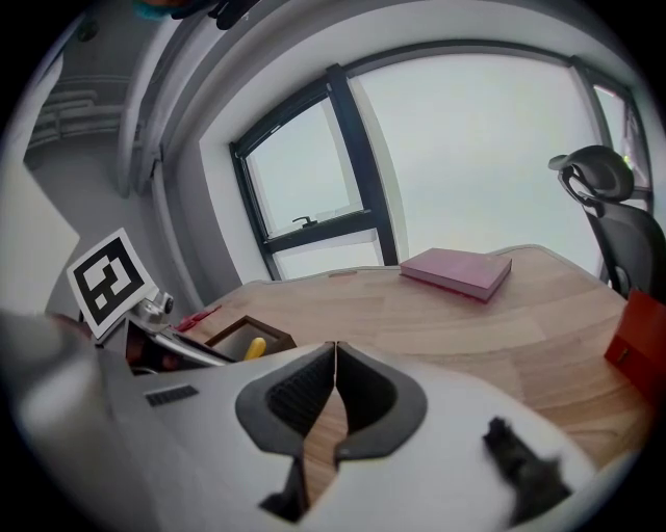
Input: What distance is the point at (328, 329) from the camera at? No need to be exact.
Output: 30 cm or so.
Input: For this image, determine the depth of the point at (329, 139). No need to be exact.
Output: Estimated at 75 cm.
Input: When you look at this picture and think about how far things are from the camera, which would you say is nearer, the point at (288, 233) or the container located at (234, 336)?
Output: Looks like the container located at (234, 336).
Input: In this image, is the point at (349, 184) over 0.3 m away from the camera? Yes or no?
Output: yes
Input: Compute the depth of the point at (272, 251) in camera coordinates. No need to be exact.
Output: The depth is 118 cm.
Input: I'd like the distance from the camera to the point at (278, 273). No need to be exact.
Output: 126 cm, roughly.
